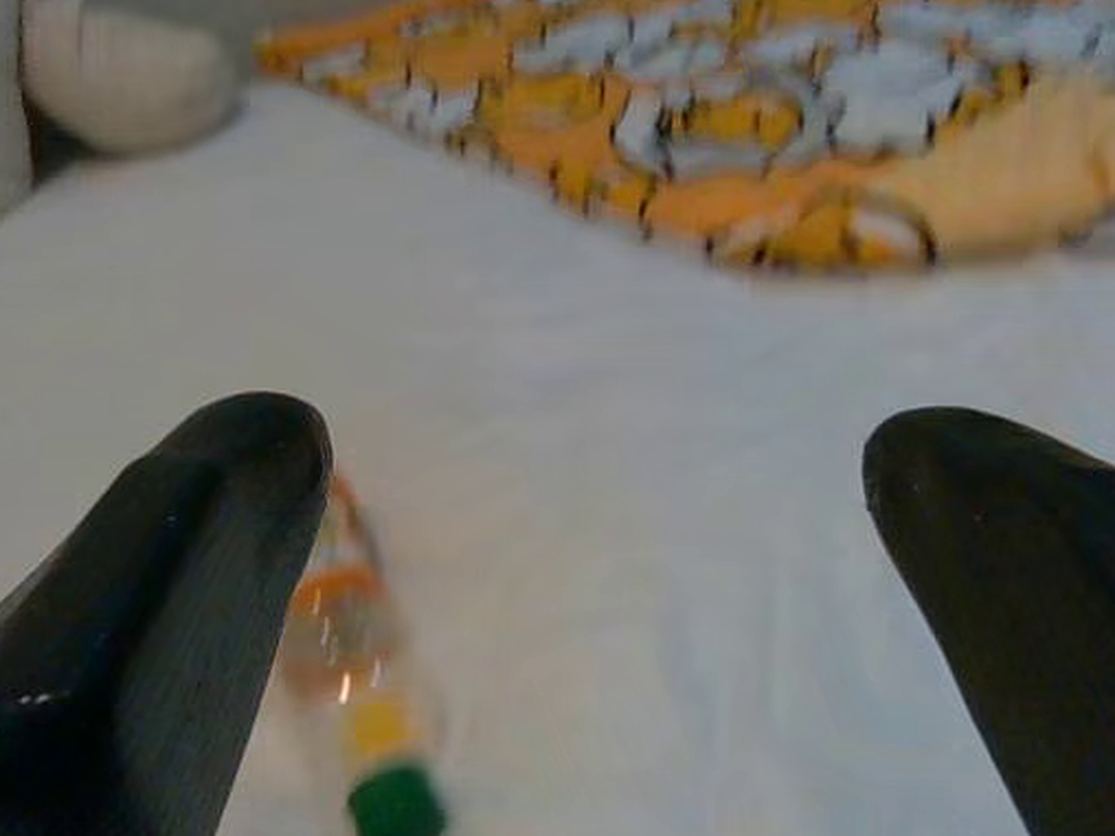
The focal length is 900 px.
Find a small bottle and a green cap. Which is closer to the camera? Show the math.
Small bottle: pixel (347, 676), depth ≈ 35.5 cm
Green cap: pixel (396, 812), depth ≈ 30.0 cm
Depths: 30.0 < 35.5
Closer: green cap
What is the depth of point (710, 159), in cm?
66.2
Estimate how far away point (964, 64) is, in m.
0.710
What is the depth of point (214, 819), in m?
0.078
